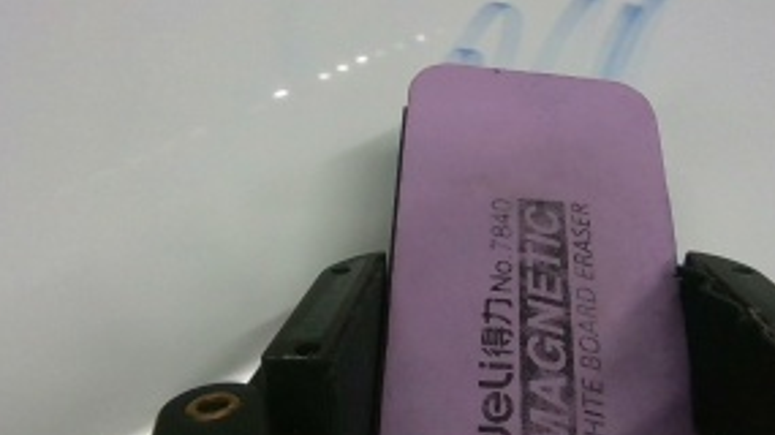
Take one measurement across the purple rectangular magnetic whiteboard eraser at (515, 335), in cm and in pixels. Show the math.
Real size ≈ 4.4 cm
Edge pixels: (390, 335), (683, 335)
Size in pixels = 683 - 390 = 293 px
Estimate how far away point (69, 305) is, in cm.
11.8
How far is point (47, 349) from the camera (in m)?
0.11
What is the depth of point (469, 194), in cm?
9.5
